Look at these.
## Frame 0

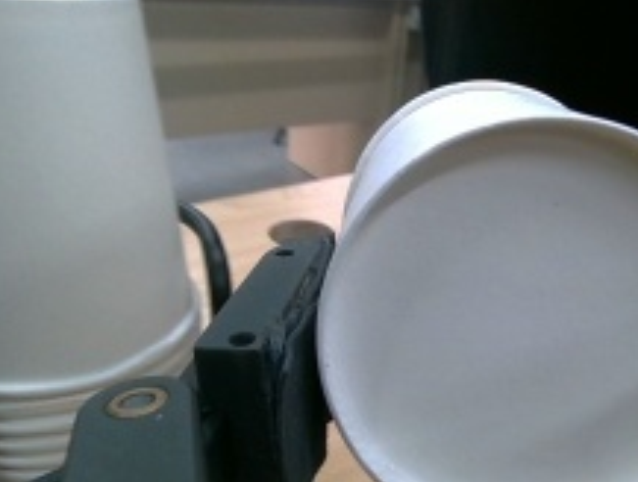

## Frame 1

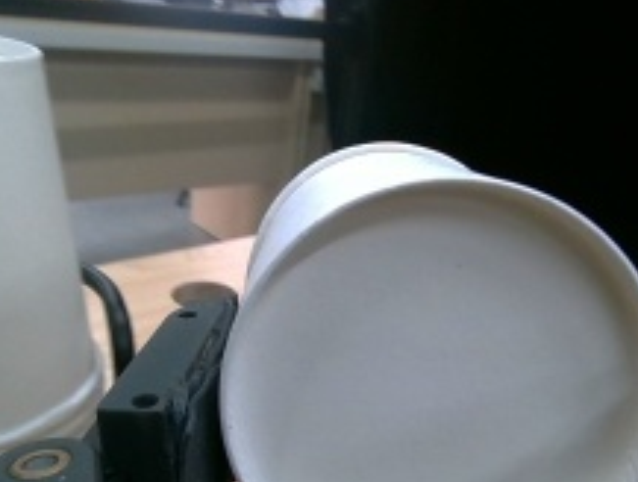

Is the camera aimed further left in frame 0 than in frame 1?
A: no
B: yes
B
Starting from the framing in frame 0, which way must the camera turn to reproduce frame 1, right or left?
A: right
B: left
A
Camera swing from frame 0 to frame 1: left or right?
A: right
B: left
A
